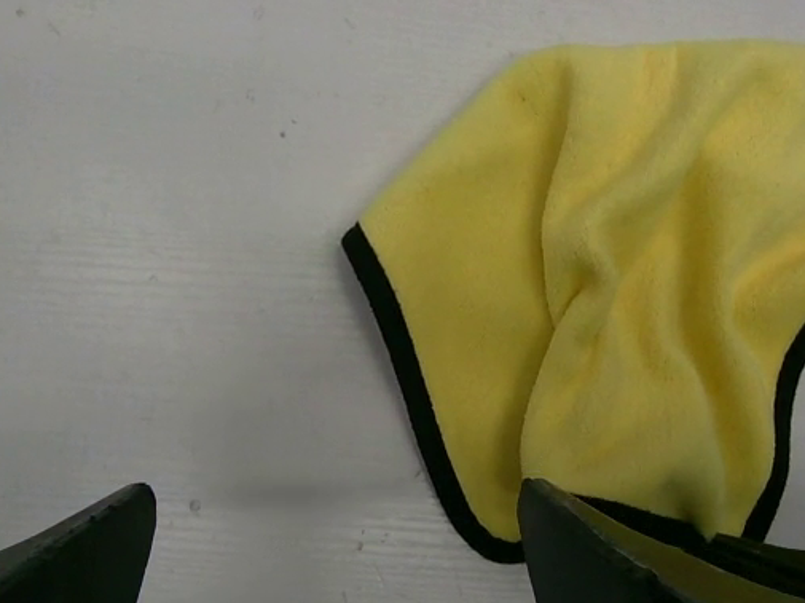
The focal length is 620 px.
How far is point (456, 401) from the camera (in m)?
0.238
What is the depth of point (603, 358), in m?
0.230
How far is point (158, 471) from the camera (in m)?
0.233
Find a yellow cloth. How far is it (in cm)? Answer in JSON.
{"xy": [614, 256], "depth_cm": 22.6}
